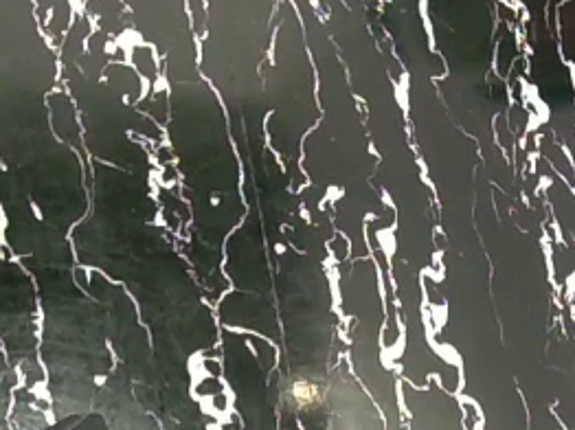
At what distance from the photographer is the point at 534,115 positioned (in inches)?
26.08

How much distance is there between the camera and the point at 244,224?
52.3cm

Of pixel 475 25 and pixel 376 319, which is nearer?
pixel 376 319

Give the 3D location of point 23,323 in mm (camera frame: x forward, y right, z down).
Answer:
(449, -135, 57)

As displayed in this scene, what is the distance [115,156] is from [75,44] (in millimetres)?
66

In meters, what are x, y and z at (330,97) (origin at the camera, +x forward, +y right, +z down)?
(0.577, 0.029, -0.076)

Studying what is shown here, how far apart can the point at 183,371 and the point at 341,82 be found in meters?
0.224

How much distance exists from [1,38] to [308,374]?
0.252 metres

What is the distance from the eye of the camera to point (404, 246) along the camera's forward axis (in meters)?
0.574

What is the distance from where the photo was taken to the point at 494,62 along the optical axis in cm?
65.5

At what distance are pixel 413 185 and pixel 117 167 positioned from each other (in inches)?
8.03

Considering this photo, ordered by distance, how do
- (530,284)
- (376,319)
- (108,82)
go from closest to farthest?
(108,82) < (376,319) < (530,284)

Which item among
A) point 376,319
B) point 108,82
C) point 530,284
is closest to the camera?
point 108,82

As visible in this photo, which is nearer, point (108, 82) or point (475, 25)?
point (108, 82)

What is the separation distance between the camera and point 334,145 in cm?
56.8

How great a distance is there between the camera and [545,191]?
648 millimetres

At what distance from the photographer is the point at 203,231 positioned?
509 millimetres

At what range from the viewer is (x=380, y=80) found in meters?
0.599

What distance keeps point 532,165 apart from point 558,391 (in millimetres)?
172

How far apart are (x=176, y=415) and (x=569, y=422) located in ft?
0.993

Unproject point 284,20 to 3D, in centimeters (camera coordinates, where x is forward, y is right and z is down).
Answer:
(57.4, -0.1, -12.3)

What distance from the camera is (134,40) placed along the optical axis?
52.1 cm

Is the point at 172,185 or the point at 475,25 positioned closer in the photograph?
the point at 172,185
